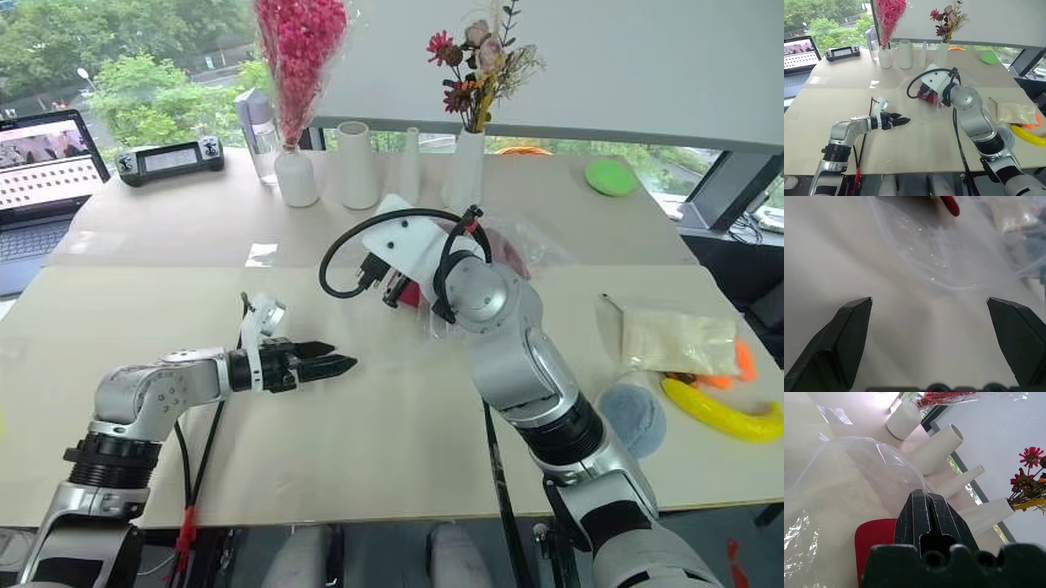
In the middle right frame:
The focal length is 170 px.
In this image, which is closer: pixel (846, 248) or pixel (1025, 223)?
pixel (846, 248)
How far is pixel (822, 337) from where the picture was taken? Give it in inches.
2.4 inches
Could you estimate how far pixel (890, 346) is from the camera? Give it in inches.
4.1 inches
